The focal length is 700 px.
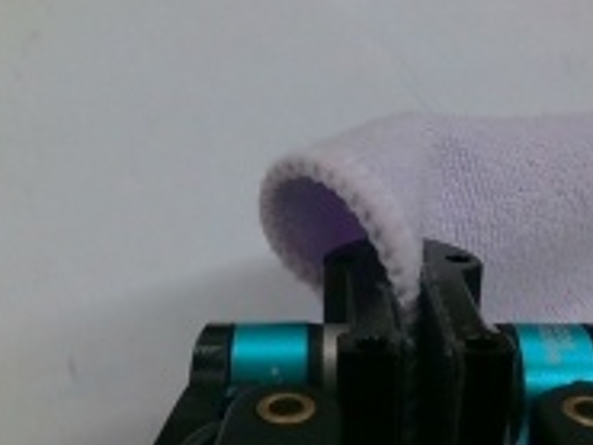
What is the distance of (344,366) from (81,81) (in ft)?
0.497

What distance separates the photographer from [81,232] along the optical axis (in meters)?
0.171

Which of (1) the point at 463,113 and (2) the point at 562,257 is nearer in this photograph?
(2) the point at 562,257

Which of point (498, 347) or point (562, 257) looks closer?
point (498, 347)

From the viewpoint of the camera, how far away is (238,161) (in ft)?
0.634

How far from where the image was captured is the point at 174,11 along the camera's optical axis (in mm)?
232

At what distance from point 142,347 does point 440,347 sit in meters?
0.089

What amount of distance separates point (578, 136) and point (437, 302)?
0.331ft

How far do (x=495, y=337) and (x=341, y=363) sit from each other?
0.018m

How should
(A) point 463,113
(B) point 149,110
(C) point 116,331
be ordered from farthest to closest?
1. (A) point 463,113
2. (B) point 149,110
3. (C) point 116,331

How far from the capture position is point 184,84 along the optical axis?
210 millimetres

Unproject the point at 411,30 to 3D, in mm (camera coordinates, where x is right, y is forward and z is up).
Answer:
(41, 246, 67)

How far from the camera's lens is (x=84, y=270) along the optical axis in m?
0.164

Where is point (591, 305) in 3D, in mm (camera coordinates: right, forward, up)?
(78, 178, -22)

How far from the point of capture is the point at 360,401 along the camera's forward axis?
80mm

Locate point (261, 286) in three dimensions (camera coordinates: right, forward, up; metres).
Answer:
(-0.008, 0.168, -0.016)

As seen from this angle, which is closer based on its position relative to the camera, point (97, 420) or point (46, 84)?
point (97, 420)

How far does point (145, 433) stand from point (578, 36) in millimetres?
215

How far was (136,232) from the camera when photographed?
0.567ft

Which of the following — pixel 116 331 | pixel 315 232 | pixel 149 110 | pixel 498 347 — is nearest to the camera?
pixel 498 347

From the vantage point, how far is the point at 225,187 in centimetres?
18.7

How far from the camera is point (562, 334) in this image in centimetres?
8.3

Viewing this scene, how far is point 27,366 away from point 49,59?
10.0 centimetres
